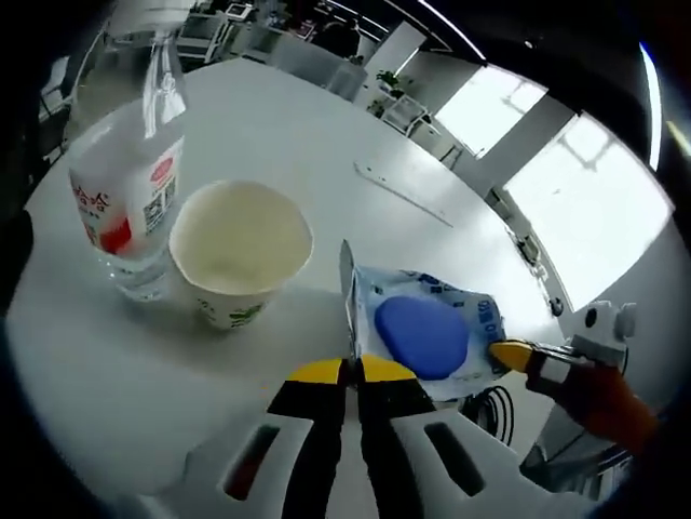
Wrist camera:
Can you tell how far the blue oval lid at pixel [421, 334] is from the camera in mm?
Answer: 180 millimetres
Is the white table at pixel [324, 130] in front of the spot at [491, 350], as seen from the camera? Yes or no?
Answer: no
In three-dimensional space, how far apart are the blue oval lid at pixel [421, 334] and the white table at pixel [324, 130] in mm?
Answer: 434 millimetres
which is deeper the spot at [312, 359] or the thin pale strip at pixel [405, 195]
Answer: the thin pale strip at pixel [405, 195]
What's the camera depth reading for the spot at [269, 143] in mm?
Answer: 291 millimetres
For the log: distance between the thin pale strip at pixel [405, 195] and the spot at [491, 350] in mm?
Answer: 347 millimetres
